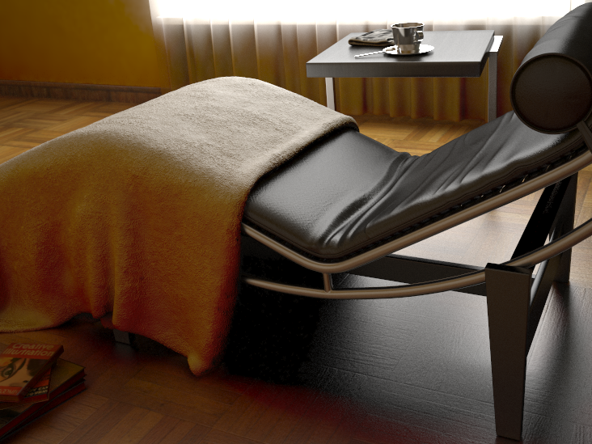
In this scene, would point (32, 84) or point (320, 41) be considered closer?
point (320, 41)

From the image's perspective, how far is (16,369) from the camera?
60.2 inches

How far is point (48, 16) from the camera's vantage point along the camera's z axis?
4.03 m

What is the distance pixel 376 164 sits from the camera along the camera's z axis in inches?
68.3

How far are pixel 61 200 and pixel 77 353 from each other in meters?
0.36

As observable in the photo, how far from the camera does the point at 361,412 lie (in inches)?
56.1

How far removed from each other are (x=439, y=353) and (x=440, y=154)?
453 millimetres

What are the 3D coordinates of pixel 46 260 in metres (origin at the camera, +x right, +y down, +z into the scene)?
(-0.60, 0.09, 1.74)

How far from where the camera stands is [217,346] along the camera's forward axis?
1530mm

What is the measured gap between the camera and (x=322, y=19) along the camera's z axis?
10.3ft

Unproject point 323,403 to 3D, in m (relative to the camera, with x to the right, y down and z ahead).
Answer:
(0.05, 0.36, 1.46)

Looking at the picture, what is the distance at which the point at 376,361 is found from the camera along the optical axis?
1.57 meters

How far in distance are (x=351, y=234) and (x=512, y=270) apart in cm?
32

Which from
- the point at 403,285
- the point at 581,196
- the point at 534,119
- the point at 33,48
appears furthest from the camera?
the point at 33,48

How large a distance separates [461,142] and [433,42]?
67 cm

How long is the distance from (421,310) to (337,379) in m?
0.33

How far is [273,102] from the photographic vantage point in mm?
1829

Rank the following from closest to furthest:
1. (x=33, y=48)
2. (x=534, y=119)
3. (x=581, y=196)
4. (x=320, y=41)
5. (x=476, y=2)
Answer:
(x=534, y=119), (x=581, y=196), (x=476, y=2), (x=320, y=41), (x=33, y=48)

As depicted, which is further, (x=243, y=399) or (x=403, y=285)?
(x=243, y=399)

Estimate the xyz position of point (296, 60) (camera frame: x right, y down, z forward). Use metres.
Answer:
(0.00, -0.76, 3.33)

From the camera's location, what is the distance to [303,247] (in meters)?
1.41

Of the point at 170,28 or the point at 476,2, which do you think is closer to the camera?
the point at 476,2

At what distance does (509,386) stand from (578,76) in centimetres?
56
